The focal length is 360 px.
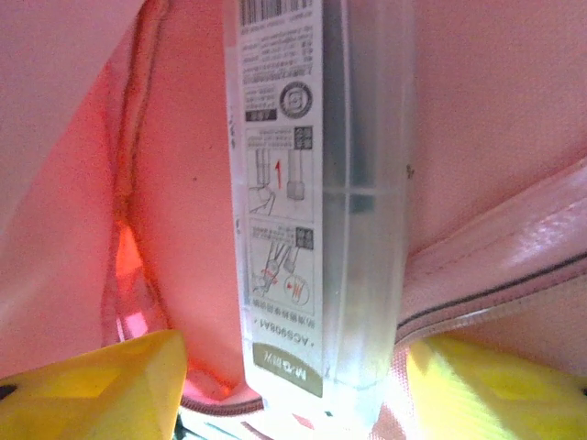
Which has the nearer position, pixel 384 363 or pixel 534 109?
pixel 534 109

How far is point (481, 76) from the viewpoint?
2.55 inches

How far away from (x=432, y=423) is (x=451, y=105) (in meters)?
0.066

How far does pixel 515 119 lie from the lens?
6.4cm

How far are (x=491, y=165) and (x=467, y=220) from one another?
0.039 feet

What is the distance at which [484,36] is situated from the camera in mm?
62

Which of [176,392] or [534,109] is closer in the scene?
[534,109]

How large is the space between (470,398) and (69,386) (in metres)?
0.075

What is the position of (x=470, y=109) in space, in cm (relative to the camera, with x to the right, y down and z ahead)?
(3.4, -2.1, 6.7)

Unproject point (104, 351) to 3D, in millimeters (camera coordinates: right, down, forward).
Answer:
(-41, 29, 78)

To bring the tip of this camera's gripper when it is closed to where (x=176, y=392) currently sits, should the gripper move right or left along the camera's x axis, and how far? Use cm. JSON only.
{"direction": "left", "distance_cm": 3.0}

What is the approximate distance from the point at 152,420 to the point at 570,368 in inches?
3.30

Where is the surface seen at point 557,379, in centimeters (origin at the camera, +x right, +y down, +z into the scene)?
(5.0, 3.0, 6.7)

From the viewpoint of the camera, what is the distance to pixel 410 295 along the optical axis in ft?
0.261

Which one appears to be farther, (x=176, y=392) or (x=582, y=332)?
(x=176, y=392)

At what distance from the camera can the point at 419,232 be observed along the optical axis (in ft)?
0.256

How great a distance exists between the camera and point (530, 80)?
6.1cm

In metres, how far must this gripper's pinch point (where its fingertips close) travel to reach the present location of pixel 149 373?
0.037

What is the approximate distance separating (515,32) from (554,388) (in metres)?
0.063

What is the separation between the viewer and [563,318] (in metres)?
0.067

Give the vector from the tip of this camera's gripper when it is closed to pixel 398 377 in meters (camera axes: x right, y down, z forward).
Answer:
(0.025, 0.005, -0.006)

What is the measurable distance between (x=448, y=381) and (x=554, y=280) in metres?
0.027

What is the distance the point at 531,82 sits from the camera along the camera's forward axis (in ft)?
0.201

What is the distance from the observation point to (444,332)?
80mm
